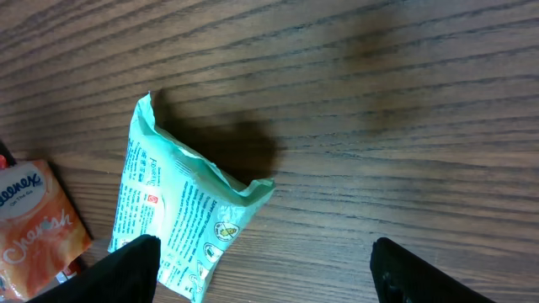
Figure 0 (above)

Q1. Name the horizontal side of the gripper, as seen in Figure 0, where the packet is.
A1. Left

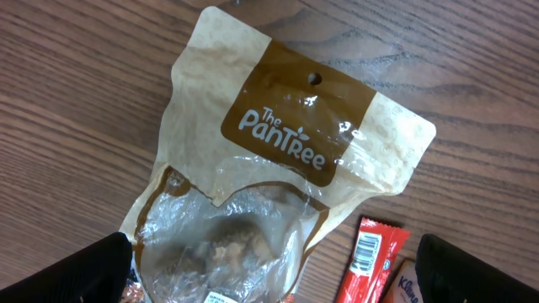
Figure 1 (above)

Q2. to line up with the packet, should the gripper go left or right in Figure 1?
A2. Right

